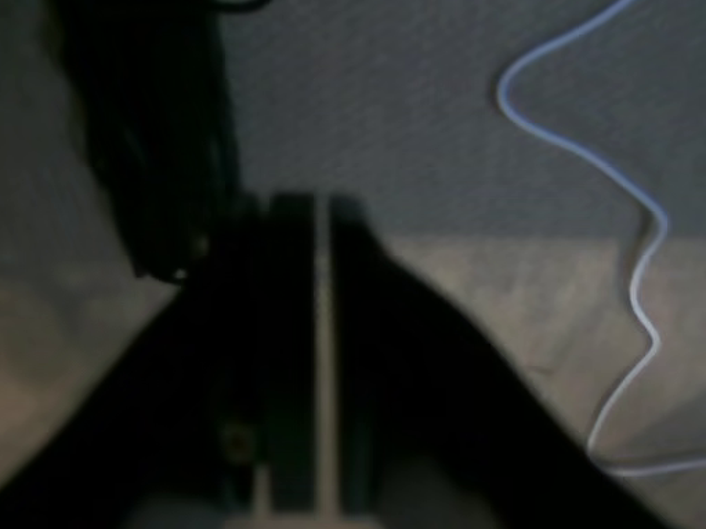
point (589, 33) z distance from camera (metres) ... 0.430
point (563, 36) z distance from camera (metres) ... 0.429
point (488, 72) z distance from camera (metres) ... 0.437
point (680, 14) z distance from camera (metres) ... 0.429
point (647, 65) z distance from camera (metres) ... 0.444
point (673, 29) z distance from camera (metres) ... 0.434
